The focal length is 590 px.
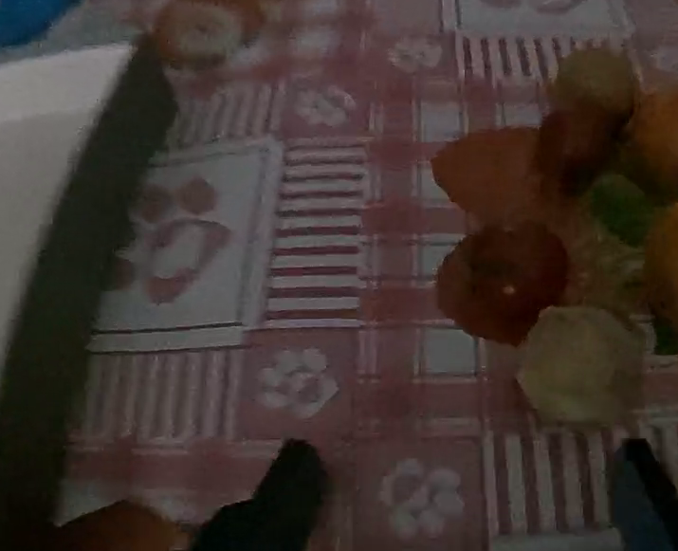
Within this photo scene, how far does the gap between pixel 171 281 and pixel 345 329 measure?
0.178 ft

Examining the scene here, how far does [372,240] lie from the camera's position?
0.157 meters

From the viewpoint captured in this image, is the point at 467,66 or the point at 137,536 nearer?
the point at 137,536

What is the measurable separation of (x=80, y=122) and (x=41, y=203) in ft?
0.119

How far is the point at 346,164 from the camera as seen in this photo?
0.173 metres

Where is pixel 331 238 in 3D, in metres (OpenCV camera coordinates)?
(-0.002, -0.010, 0.160)

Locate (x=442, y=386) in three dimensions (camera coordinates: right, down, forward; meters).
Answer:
(0.024, 0.026, 0.134)

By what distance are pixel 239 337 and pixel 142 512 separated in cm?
5.2

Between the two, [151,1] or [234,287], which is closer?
[234,287]

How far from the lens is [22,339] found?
0.417ft

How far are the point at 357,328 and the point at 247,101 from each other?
9.6 cm

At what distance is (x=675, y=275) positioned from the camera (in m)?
0.115

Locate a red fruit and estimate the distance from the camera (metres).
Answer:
(501, 279), 0.134 metres

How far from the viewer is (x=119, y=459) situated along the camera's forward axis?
13.9cm

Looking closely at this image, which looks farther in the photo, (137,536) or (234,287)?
(234,287)

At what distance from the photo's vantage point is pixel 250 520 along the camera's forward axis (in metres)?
0.092

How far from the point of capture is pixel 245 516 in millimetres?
93

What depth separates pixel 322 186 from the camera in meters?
0.170
